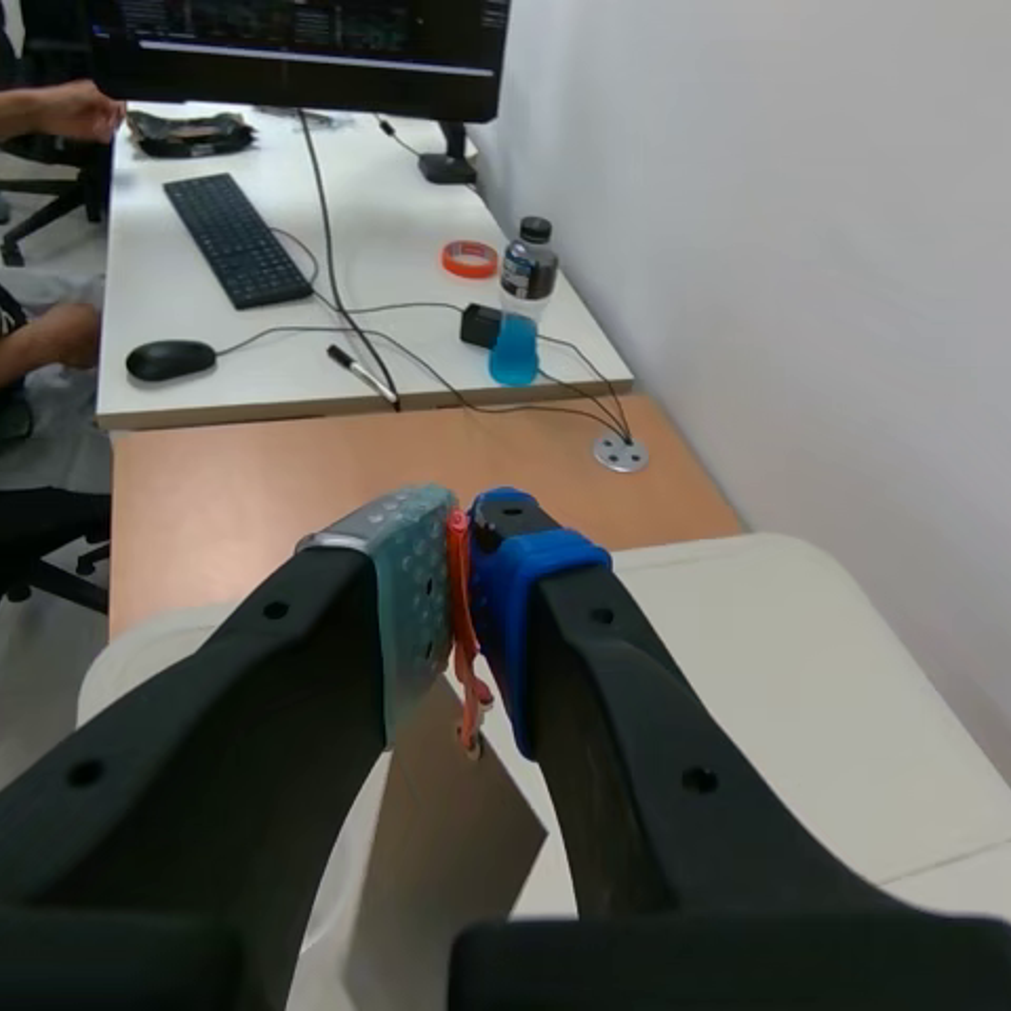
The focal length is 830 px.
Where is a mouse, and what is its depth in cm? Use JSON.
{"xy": [163, 359], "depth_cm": 100.3}
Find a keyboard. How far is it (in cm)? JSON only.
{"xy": [258, 272], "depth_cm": 119.5}
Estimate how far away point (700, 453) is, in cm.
107.6
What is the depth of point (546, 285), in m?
1.027
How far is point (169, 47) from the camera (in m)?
1.168
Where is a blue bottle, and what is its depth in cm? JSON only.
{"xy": [527, 264], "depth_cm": 99.7}
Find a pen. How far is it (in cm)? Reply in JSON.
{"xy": [342, 357], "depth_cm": 109.0}
